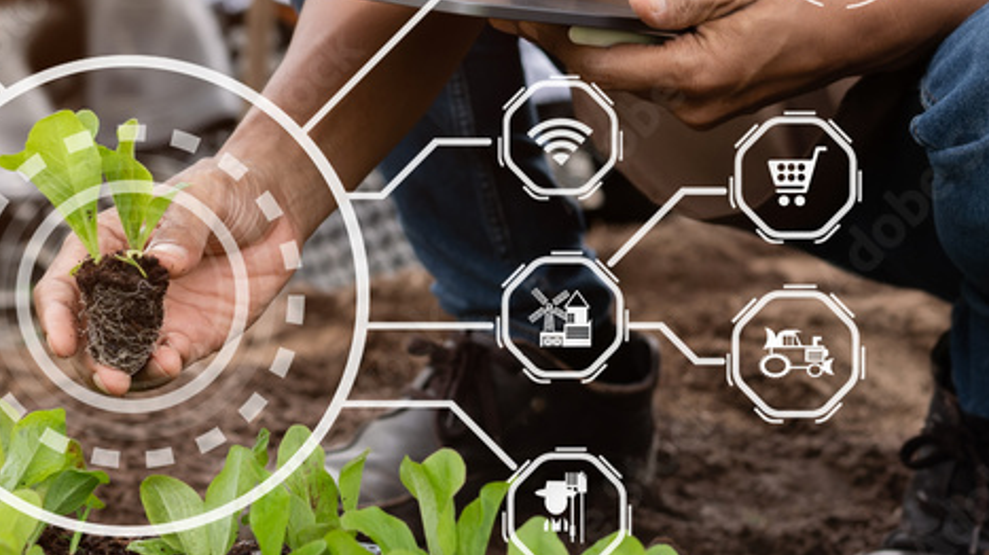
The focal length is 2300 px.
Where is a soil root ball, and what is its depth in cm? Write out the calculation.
Location: (123, 310)
Opposite edges: (121, 257), (126, 373)
Span in pixels = √((126 - 121)² + (373 - 257)²) = 116 px
Real span ≈ 5.2 cm
Distance from the camera = focal length · real span / span in pixels = 2300 · 5.2 / 116 = 103.1 cm
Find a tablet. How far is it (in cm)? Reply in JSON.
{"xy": [475, 3], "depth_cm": 105.5}
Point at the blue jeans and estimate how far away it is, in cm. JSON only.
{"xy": [962, 193], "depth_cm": 115.2}
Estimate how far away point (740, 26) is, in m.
1.11
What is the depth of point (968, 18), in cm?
115.4
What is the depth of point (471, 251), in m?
1.46
